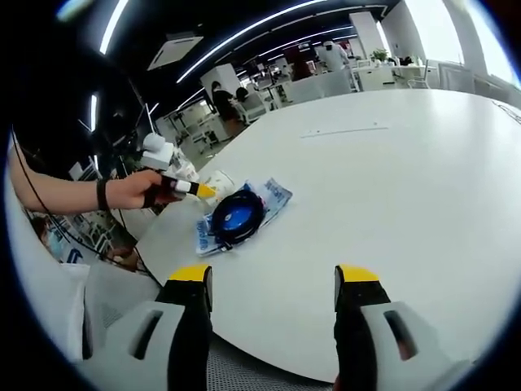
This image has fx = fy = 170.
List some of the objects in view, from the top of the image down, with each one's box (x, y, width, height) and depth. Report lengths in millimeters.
- white cabinet: [357, 68, 26, 23], 2174 mm
- white office chair: [315, 69, 37, 28], 952 mm
- white office chair: [287, 77, 37, 26], 1062 mm
- white office chair: [238, 93, 30, 31], 2846 mm
- white office chair: [190, 129, 19, 25], 4519 mm
- white paper cup: [204, 170, 31, 39], 407 mm
- black cable coil: [211, 190, 54, 59], 288 mm

